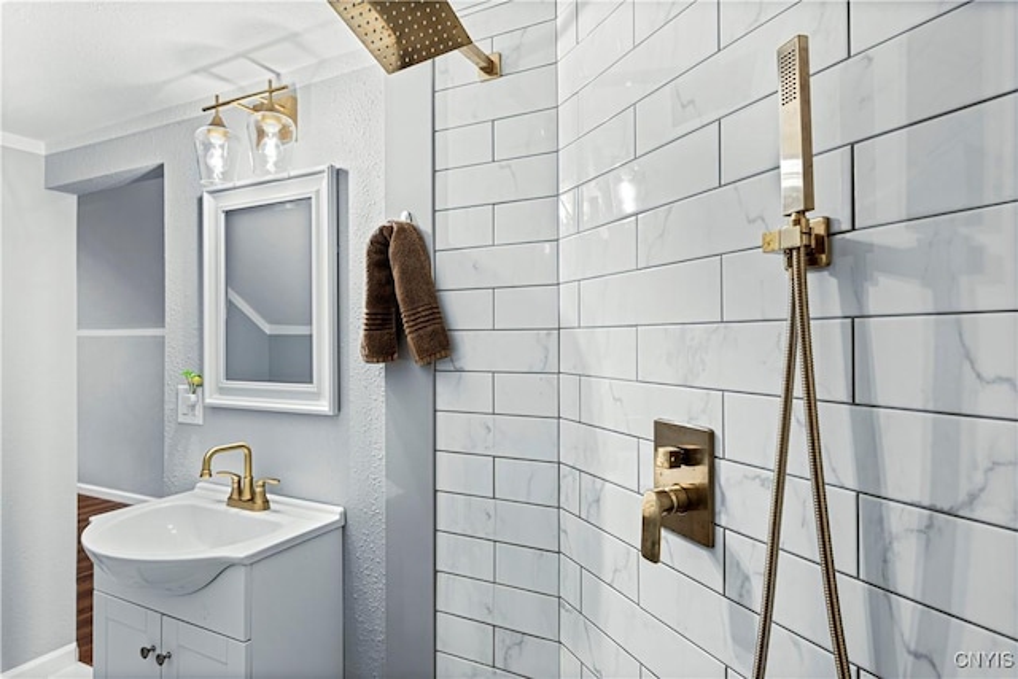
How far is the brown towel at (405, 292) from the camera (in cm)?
144.0
